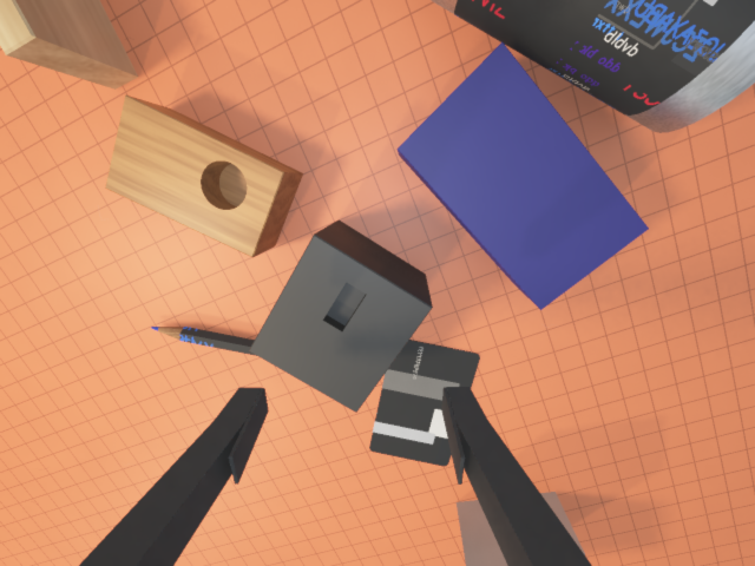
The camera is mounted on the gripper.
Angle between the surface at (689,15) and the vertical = 63 degrees
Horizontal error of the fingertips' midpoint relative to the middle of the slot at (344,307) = 0.9 inches
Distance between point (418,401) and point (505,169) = 5.8 inches
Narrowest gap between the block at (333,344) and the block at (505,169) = 1.3 inches
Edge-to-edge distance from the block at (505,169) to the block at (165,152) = 2.0 inches
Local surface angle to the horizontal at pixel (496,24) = 85 degrees
